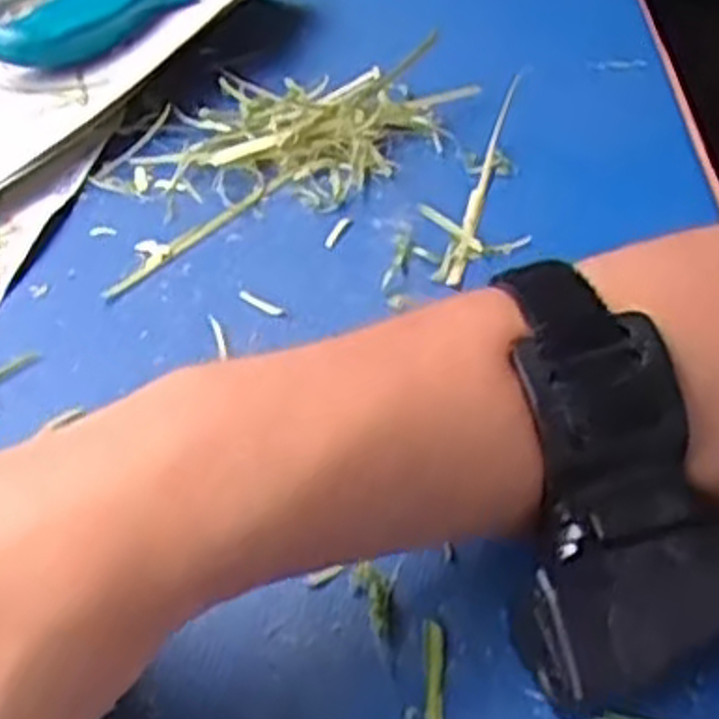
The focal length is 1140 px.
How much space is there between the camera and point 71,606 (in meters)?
0.231

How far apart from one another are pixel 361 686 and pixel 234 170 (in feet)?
0.740

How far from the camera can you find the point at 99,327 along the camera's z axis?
411mm

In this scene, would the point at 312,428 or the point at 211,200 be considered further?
the point at 211,200

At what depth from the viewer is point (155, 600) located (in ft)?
0.789

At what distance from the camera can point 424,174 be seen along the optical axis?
1.478 feet

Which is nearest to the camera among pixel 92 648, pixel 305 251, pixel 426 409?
pixel 92 648

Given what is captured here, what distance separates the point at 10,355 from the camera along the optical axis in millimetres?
403

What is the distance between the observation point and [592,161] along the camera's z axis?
0.452 metres

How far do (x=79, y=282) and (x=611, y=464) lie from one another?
23.2 cm

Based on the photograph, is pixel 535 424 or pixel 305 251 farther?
pixel 305 251

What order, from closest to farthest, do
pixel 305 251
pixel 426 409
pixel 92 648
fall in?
pixel 92 648
pixel 426 409
pixel 305 251

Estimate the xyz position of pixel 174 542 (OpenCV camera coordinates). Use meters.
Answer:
(-0.038, 0.037, 0.241)

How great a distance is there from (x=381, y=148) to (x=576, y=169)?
7.8 centimetres

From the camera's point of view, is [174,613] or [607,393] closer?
[174,613]

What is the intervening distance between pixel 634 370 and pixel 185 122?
0.283 m

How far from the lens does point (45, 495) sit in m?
0.246

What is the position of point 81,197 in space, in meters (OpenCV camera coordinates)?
(-0.115, -0.067, 0.464)

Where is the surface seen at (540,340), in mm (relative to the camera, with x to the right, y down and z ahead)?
(43, -5, 275)

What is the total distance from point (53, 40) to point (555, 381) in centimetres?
35.0

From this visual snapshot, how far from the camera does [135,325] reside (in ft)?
1.341

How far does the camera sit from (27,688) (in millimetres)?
226

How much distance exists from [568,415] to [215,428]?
8.2cm
